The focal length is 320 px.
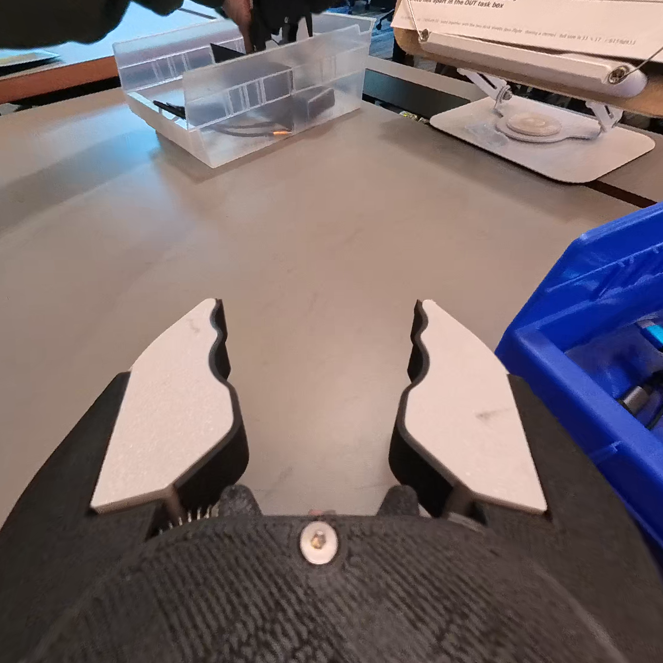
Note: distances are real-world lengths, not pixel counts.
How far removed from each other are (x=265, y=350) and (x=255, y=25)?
42.4 centimetres

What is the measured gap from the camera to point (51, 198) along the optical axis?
36.0 cm

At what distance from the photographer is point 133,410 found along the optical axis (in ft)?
0.247

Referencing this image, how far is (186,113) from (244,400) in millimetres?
320

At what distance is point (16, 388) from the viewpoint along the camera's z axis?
21.3 centimetres

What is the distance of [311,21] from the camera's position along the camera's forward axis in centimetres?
42.0

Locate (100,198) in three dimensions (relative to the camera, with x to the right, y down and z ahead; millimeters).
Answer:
(-273, -157, 357)

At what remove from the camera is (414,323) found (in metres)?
0.123

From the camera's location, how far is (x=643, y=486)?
0.136m

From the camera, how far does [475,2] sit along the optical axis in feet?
0.985

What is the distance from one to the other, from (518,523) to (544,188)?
38.6cm

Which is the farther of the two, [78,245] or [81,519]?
[78,245]

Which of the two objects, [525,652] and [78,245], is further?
[78,245]

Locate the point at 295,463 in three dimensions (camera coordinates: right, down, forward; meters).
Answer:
(-0.021, 0.074, 0.184)

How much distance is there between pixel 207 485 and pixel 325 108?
0.517 m

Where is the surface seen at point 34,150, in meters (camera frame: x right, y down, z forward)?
(-0.438, -0.267, 0.440)

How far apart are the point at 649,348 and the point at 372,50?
4118 millimetres

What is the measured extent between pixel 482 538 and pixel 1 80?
88.7 centimetres

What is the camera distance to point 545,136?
1.287 feet

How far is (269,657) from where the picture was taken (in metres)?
0.041
